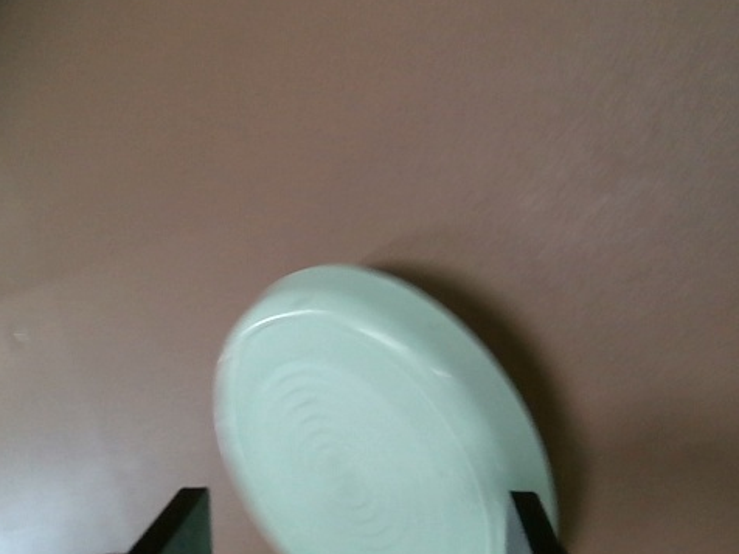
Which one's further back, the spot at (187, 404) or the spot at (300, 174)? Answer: spot at (187, 404)
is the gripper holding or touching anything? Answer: looks like the edge of a pale green plate
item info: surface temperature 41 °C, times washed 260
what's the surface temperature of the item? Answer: 41 °C
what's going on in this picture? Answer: a pale mint green plate is tilted up near a gripper's dark fingertips, over a plain brown surface.
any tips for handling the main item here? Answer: keep a firm but gentle grip on the rim and set it down slowly so it doesn't slip or chip.
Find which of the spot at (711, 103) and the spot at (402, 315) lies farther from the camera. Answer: spot at (402, 315)
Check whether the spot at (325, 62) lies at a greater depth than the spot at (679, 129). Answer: yes
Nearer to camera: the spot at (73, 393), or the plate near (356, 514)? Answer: plate near (356, 514)
